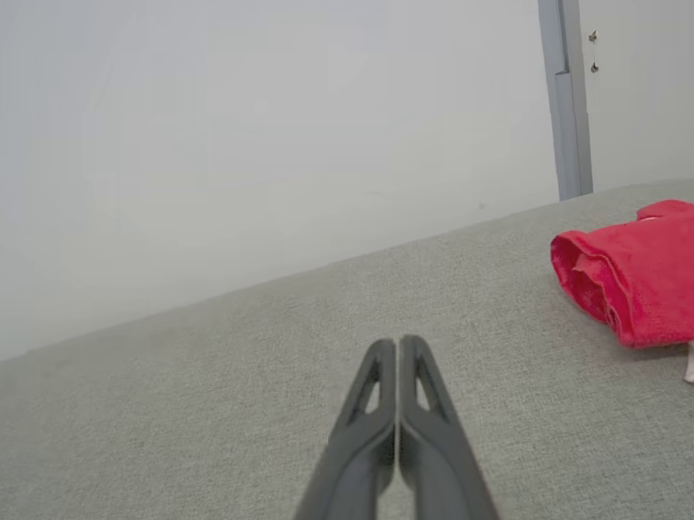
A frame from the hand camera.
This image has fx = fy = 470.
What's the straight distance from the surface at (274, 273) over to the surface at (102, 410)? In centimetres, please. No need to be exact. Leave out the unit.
37
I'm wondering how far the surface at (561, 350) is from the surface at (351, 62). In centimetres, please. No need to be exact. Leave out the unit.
46
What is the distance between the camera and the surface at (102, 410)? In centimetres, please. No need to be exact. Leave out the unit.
36
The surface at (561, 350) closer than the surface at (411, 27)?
Yes.
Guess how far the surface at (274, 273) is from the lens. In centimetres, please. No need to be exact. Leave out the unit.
70
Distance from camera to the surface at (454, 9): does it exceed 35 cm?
Yes.
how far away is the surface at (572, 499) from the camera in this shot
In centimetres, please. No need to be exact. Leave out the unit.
18
